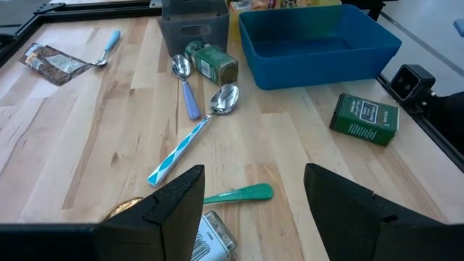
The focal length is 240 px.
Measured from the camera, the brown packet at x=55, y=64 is 45 centimetres away.
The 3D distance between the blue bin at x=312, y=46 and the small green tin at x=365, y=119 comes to 26 centimetres.
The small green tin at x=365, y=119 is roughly 5 centimetres across.
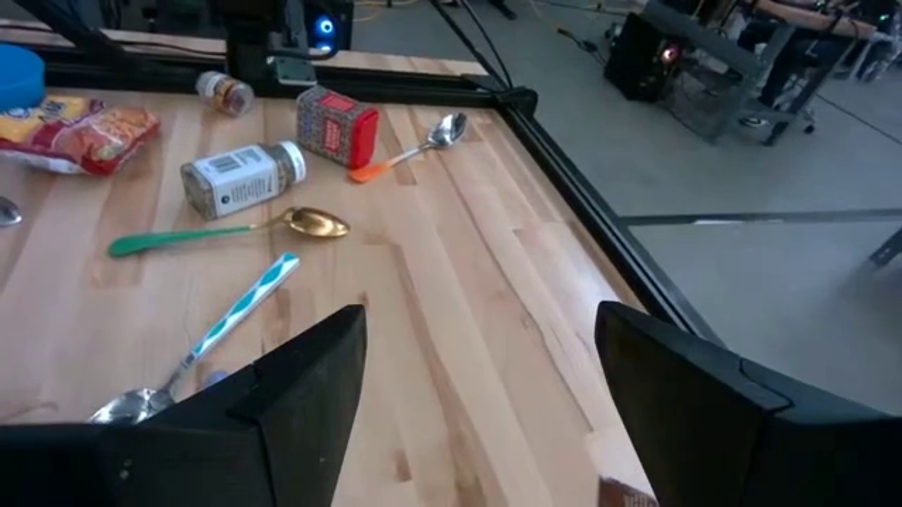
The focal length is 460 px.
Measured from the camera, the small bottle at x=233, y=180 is 42 centimetres away.
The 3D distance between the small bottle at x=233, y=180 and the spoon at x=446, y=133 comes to 28 centimetres.
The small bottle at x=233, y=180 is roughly 5 centimetres across.
